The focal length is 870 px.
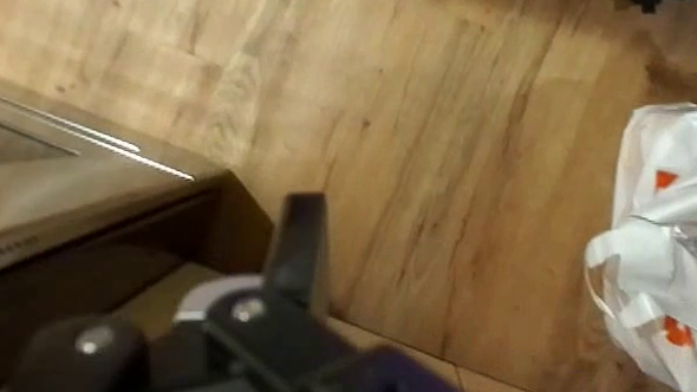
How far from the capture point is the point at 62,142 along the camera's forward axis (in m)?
1.010

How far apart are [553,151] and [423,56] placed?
0.242m

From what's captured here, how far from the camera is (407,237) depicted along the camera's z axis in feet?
4.295

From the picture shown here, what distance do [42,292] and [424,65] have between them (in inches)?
29.35

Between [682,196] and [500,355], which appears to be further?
[500,355]

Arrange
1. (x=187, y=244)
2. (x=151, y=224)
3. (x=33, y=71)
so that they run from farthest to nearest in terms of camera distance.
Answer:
(x=33, y=71) → (x=187, y=244) → (x=151, y=224)

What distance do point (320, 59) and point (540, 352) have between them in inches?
21.69

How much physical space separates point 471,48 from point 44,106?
2.024ft

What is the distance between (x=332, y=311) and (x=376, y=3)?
0.471 m

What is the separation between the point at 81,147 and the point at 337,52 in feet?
1.389

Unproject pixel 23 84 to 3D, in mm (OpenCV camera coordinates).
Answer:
(-486, -169, 1325)

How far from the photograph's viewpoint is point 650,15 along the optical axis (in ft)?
4.046

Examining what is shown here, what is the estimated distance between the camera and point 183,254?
1209mm

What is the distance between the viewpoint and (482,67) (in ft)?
4.184

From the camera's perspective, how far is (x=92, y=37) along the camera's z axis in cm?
131.1

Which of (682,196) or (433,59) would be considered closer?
(682,196)

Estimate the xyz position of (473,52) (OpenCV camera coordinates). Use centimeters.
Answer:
(18.7, -21.5, 127.4)

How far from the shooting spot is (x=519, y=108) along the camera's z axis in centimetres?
127.6

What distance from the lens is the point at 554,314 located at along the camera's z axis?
1.300 metres

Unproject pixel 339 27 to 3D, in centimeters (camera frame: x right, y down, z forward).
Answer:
(-1.2, -25.3, 128.6)

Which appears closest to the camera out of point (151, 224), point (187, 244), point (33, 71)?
point (151, 224)

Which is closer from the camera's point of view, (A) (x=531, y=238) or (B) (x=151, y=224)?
(B) (x=151, y=224)

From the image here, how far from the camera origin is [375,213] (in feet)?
4.297
